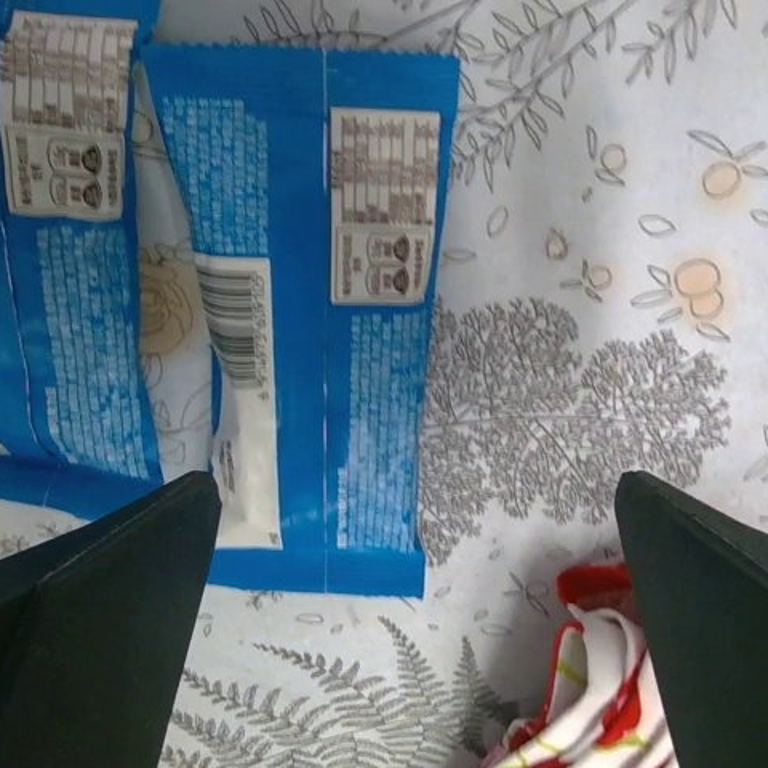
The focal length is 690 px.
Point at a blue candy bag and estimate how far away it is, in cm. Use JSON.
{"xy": [306, 132], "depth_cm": 14.9}
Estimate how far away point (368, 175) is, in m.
0.153
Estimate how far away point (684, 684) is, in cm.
11.2
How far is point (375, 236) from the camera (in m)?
0.157
